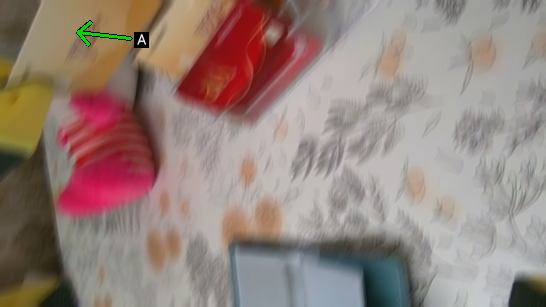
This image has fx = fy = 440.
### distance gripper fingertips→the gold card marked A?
17.0 centimeters

